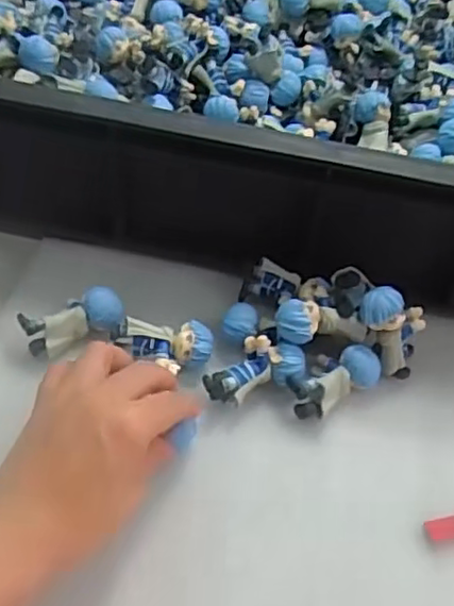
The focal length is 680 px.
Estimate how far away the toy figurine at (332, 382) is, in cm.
42.2
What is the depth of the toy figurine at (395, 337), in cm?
42.7
